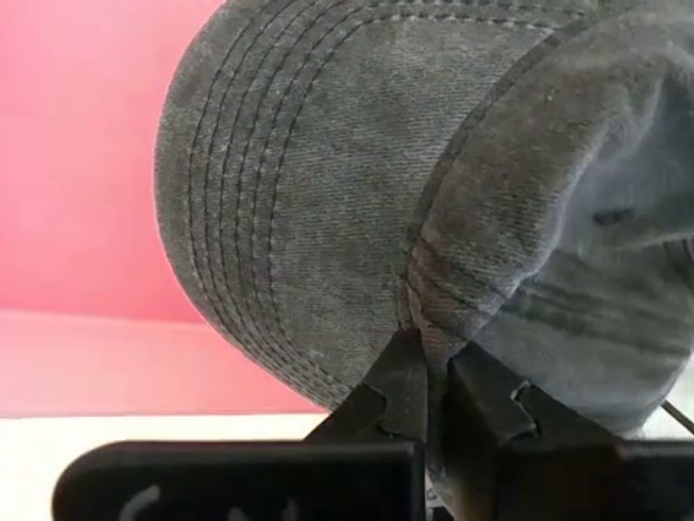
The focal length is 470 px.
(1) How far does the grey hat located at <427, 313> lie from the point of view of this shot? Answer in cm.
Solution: Close to 8.8cm.
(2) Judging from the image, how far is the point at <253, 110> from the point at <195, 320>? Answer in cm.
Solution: I'd say 14.0cm.
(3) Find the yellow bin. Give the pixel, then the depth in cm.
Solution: I can't see the yellow bin here.
